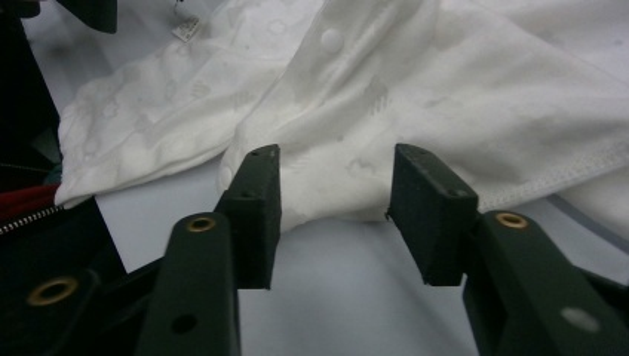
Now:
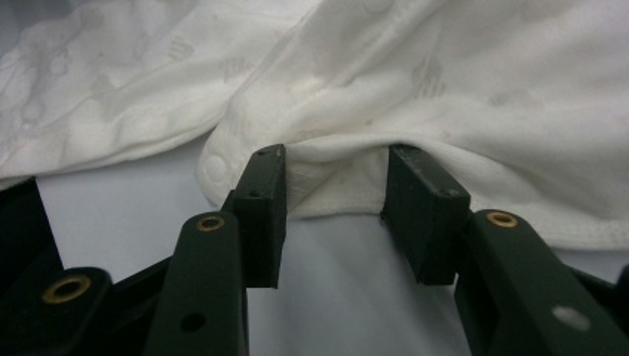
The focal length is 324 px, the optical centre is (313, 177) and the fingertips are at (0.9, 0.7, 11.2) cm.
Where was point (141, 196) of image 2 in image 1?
[178, 201]
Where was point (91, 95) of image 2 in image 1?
[135, 130]
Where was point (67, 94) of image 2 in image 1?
[117, 131]
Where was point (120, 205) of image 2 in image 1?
[163, 209]
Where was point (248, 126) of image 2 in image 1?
[245, 143]
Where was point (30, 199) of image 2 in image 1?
[89, 214]
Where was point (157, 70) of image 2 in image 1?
[184, 106]
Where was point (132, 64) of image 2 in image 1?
[164, 104]
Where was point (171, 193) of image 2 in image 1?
[200, 198]
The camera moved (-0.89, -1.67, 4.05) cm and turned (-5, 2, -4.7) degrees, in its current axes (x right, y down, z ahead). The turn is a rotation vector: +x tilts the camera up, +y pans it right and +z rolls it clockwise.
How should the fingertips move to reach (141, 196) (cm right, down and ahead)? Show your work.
In image 1: (178, 201)
Lens distortion: small
With the camera's turn undone = (178, 201) rotated by (5, -2, 4.7) degrees = (164, 161)
Disparity in y = 161 - 196 = -35 px
Pixels from centre = 161 - 177 = -16 px
Depth = (focal length × move down - pixels from centre × move ahead) / disparity = (324 × (-1.67) - (-16) × 4.05) / (-35) = (-541.08 - (-64.8)) / (-35) = -476.28 / (-35) = 13.6 cm
Right of the camera = (x - centre x) × depth / focal length = (141 - 313) × 13.6 / 324 = -7.2 cm
Down from the camera = (y - centre y) × depth / focal length = (196 - 177) × 13.6 / 324 = 0.8 cm
From the fingertips = (right, down, depth) - fingertips = (-7.2, 0.8, 13.6) - (0.9, 0.7, 11.2) = (-8.1, 0.1, 2.4) cm
Between the fingers? no
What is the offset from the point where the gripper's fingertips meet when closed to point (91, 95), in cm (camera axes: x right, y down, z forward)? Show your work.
In image 1: (135, 130)
Lens distortion: small
With the camera's turn undone = (135, 130) rotated by (5, -2, 4.7) degrees = (122, 84)
Disparity in x = 122 - 91 = 31 px
Pixels from centre = 122 - 313 = -191 px
Depth = (focal length × move right - pixels from centre × move ahead) / disparity = (324 × (-0.89) - (-191) × 4.05) / 31 = (-288.36 - (-773.55)) / 31 = 485.19 / 31 = 15.7 cm
Right of the camera = (x - centre x) × depth / focal length = (91 - 313) × 15.7 / 324 = -10.8 cm
Down from the camera = (y - centre y) × depth / focal length = (95 - 177) × 15.7 / 324 = -4.0 cm
From the fingertips = (right, down, depth) - fingertips = (-10.8, -4.0, 15.7) - (0.9, 0.7, 11.2) = (-11.7, -4.7, 4.5) cm
Between the fingers? no
